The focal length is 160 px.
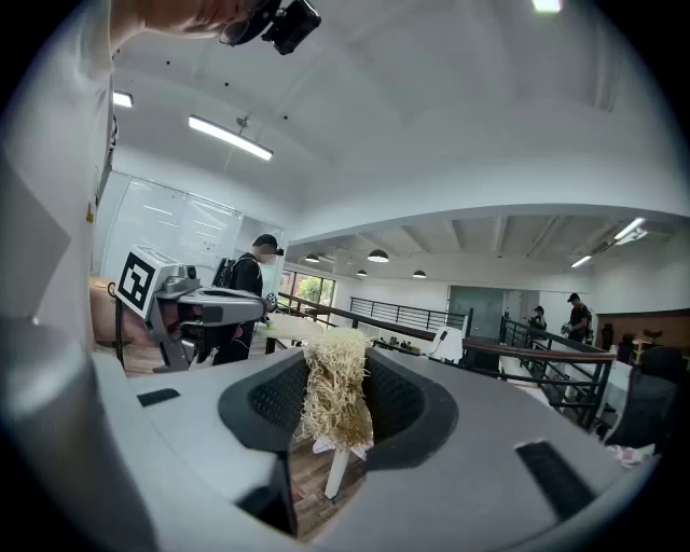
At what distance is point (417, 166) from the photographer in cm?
163.4

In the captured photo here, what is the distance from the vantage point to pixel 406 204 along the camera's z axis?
1659 mm

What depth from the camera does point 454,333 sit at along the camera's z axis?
0.84 meters

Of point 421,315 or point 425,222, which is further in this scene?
point 421,315

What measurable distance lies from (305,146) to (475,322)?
7.62 m

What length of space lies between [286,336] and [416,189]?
2.04m

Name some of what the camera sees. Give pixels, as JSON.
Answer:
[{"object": "straw-coloured fibre scrubber", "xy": [336, 383]}]

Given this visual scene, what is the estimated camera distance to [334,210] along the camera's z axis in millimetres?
2556

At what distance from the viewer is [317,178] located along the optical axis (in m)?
3.19

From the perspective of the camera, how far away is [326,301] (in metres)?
7.58

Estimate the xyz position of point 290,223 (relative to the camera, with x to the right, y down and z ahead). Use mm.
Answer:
(-1122, -1018, 3318)

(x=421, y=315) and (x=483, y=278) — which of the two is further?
(x=421, y=315)

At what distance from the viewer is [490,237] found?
3977 millimetres

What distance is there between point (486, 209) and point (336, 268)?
5.83 metres

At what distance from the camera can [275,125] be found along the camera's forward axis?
200.8cm

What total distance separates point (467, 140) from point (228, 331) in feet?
7.74

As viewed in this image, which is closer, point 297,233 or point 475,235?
point 297,233

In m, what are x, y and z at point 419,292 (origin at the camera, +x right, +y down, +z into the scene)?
(3.215, 0.896, 6.432)
